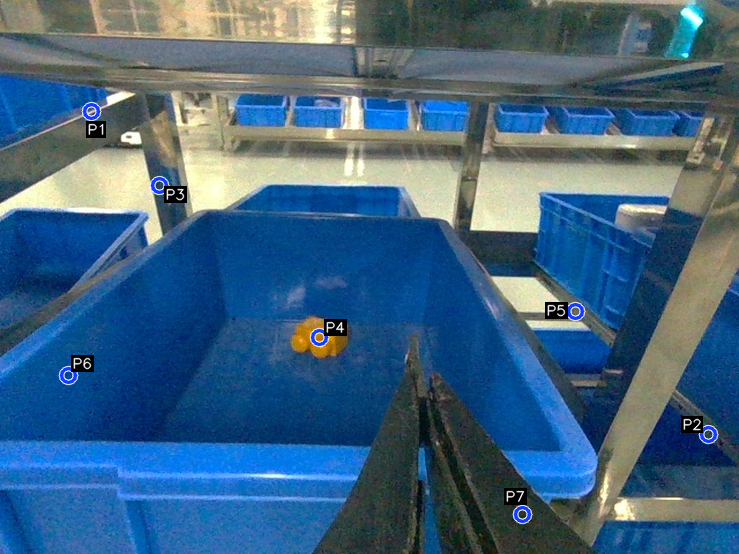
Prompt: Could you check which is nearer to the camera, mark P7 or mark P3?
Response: mark P7

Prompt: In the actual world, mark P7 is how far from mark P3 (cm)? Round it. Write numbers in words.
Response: one hundred twelve centimetres

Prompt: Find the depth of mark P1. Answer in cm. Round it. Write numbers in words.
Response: seventy-six centimetres

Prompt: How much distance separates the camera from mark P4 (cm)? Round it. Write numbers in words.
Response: sixty-two centimetres

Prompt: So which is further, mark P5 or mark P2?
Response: mark P5

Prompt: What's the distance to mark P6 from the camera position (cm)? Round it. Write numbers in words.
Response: thirty-four centimetres

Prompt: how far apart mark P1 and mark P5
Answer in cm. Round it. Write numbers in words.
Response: ninety-four centimetres

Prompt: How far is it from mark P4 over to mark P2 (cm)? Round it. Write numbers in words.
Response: fifty centimetres

